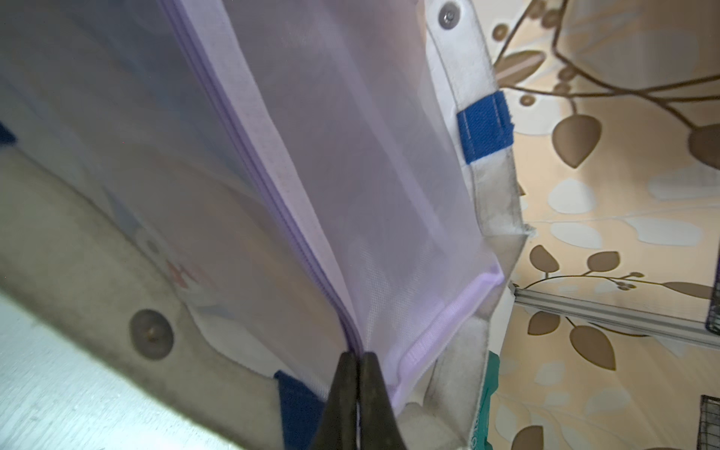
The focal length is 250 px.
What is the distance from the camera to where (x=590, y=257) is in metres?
0.474

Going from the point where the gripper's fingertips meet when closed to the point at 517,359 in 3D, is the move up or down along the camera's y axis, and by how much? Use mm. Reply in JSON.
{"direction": "down", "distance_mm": 279}

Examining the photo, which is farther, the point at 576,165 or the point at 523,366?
the point at 523,366

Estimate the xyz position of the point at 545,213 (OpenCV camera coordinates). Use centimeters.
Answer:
(33.2, -1.7, 44.5)

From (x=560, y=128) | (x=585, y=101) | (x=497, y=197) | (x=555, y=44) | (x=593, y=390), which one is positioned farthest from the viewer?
(x=593, y=390)

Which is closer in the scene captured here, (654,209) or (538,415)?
(654,209)

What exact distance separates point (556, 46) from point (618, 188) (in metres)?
0.214

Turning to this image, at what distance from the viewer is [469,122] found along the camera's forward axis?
0.191 metres

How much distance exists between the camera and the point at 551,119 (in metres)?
0.320

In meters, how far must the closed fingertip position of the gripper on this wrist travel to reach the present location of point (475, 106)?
0.183

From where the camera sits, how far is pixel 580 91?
28.2cm

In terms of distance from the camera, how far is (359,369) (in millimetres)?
87

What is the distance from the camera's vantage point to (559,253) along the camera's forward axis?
0.510 meters

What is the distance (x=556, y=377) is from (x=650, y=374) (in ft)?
0.507

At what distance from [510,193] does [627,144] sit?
230 millimetres

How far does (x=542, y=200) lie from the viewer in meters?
0.426

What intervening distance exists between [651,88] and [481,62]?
0.220 m

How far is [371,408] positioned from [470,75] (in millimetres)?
201

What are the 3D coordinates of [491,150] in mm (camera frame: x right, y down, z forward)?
(102, -52, 193)

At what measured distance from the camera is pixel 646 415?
470 millimetres

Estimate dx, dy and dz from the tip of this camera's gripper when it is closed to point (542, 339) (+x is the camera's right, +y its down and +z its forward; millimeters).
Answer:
(468, 225, 542)

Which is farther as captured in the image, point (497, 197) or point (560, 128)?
point (560, 128)

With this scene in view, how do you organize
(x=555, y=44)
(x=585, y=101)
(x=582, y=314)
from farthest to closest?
(x=582, y=314) → (x=585, y=101) → (x=555, y=44)

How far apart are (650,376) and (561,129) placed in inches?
20.76

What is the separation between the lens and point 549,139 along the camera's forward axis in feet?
1.117

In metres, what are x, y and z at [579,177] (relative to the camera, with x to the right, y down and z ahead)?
(0.318, -0.063, 0.362)
